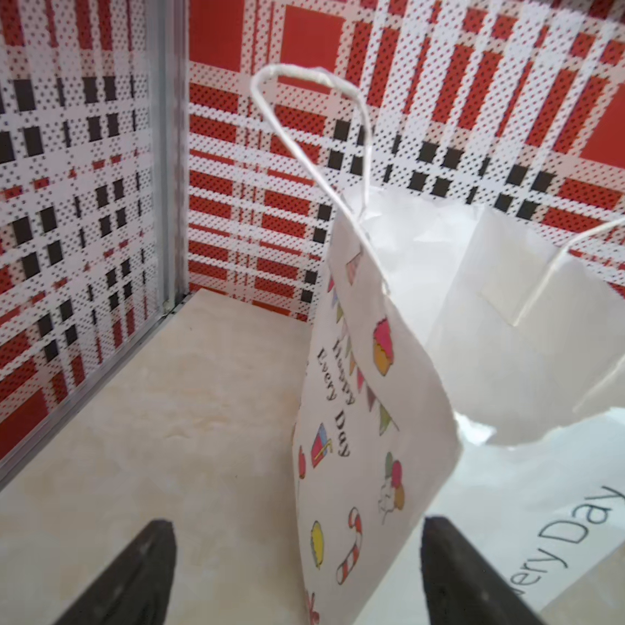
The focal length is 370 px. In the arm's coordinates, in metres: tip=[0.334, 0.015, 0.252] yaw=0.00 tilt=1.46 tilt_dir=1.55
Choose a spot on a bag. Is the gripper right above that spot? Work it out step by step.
Bag: pixel (563, 431)
Going straight down, the gripper lands: below the picture
Gap right in the picture ≈ 0.079 m
Gap up in the picture ≈ 0.027 m
Picture right, in the arm's axes = (cos(yaw), sin(yaw)) = (cos(0.00), sin(0.00)) = (1.000, 0.000)
Picture up, in the arm's axes = (-sin(yaw), cos(yaw)) = (0.000, 1.000)
Move = gap right * picture right + gap up * picture up = 0.079 * (1.000, 0.000) + 0.027 * (0.000, 1.000) = (0.079, 0.027) m
New position = tip + move = (0.334, 0.015) + (0.079, 0.027) = (0.413, 0.042) m
Distance to move = sqrt(0.079^2 + 0.027^2) = 0.083 m
Lined up (within 0.02 m)? 0.083 >= 0.02, so no
